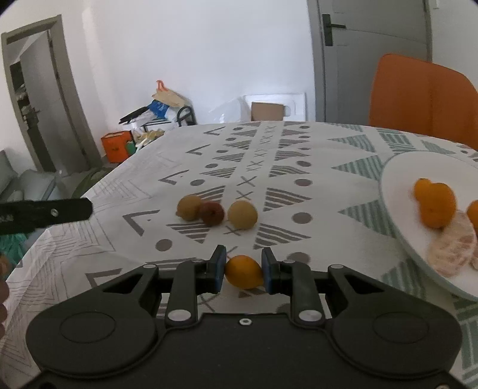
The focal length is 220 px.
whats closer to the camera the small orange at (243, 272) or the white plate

the small orange

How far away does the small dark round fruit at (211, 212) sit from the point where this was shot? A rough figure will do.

roughly 22 cm

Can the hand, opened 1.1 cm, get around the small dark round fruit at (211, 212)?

nope

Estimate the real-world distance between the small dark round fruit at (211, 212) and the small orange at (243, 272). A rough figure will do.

roughly 10 cm

